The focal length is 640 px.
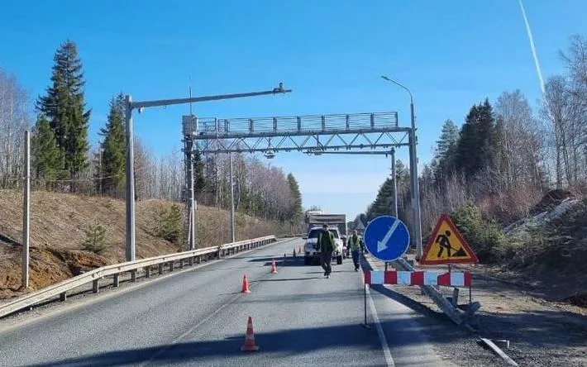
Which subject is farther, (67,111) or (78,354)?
(67,111)

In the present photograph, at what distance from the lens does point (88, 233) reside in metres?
32.3

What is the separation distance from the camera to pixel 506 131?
66.2m

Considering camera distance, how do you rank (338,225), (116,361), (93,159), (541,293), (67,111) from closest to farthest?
(116,361) < (541,293) < (338,225) < (67,111) < (93,159)

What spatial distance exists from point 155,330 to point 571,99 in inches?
1915

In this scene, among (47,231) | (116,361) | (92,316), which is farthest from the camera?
(47,231)

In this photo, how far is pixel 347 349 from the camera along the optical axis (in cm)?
970

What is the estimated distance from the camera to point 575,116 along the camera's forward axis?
53406 millimetres

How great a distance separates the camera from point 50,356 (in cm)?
941

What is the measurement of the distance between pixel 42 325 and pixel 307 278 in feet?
38.5

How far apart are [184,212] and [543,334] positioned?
4214 centimetres

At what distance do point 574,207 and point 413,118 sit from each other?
374 inches

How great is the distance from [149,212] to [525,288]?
4148cm

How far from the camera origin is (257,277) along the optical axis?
24234 millimetres

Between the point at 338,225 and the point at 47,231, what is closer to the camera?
the point at 47,231

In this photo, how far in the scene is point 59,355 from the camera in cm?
945

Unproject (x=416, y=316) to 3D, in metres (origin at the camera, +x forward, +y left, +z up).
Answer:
(13.62, -2.61, -2.82)

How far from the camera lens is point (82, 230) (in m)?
38.9

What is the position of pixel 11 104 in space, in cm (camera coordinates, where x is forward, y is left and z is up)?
(5338, 2346, 658)

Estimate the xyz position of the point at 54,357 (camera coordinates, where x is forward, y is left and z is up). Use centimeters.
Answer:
(933, 347, -253)

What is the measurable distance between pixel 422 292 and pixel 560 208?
17.9 metres

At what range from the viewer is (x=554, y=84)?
53156mm

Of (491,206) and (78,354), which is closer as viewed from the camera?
(78,354)
